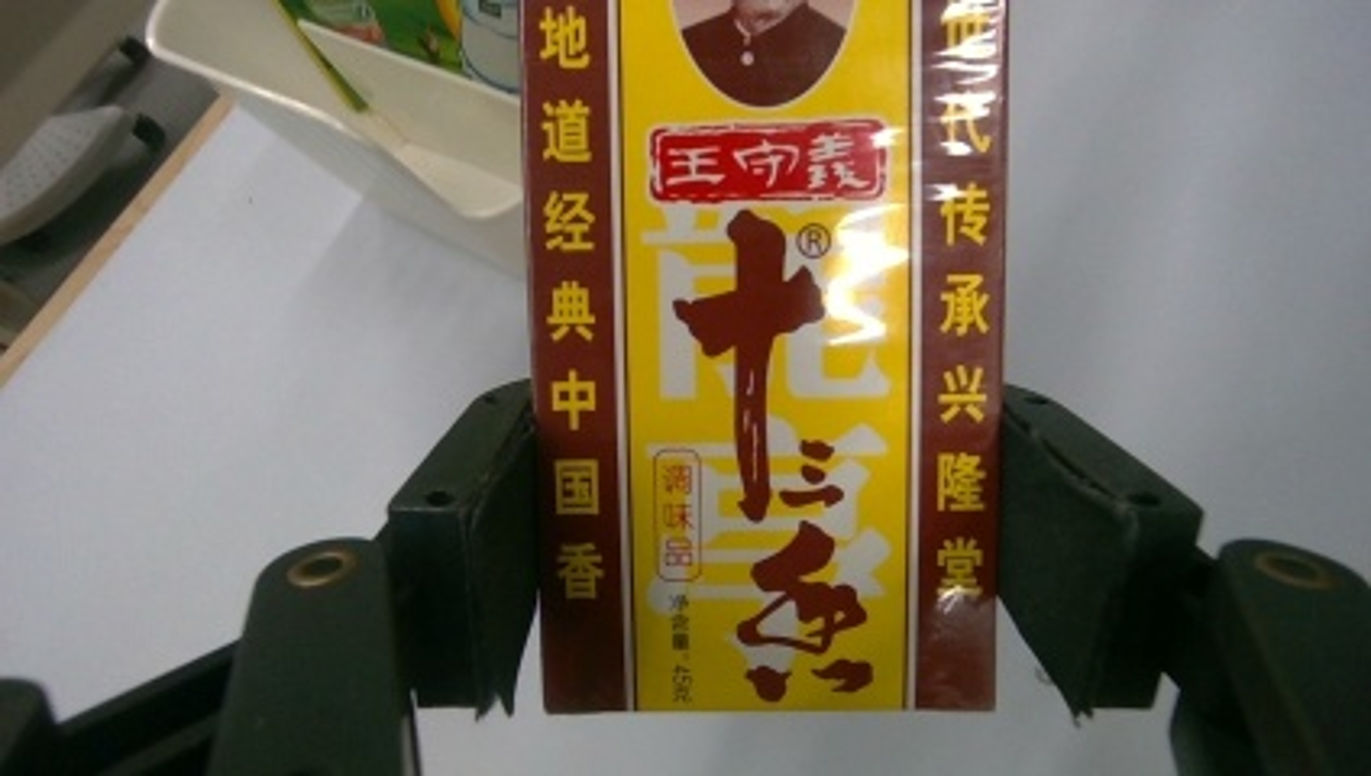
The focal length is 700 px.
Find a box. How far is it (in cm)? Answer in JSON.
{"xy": [764, 137], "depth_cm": 7.5}
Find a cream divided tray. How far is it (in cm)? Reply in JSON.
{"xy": [425, 153], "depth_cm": 28.8}
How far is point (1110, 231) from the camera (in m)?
0.20
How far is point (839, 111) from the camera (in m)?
0.07
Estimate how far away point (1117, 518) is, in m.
0.06
